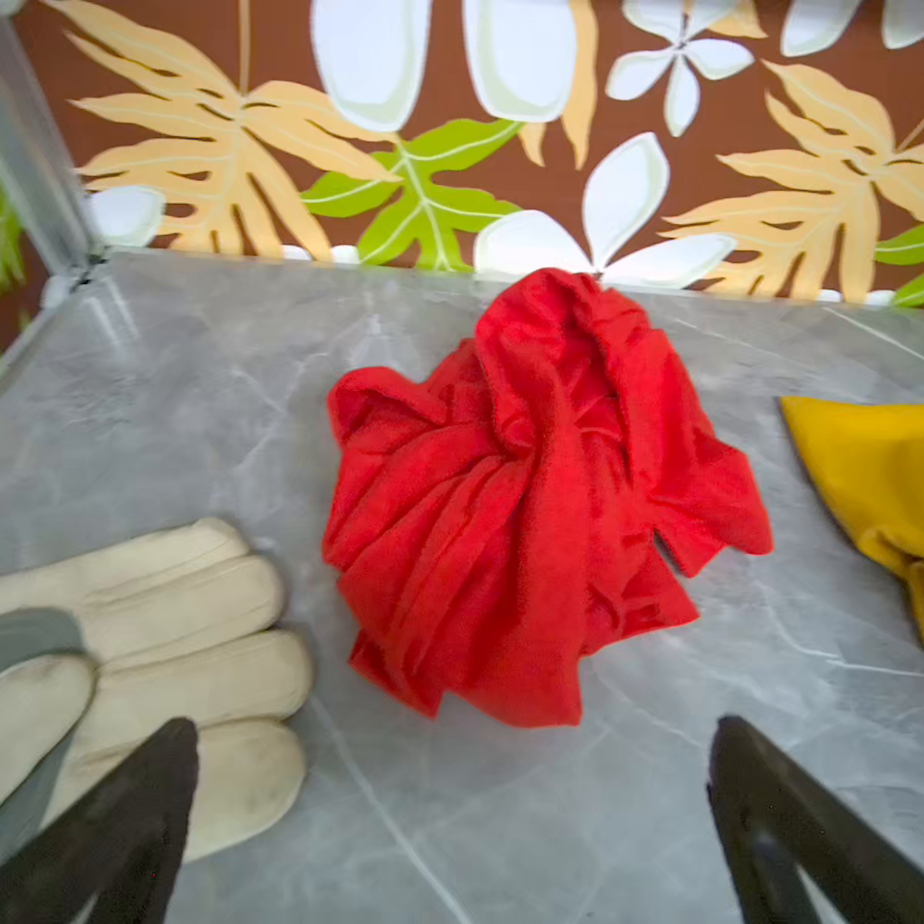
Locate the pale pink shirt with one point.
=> I can't tell, because I don't see any pale pink shirt.
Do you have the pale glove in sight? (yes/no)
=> Yes.
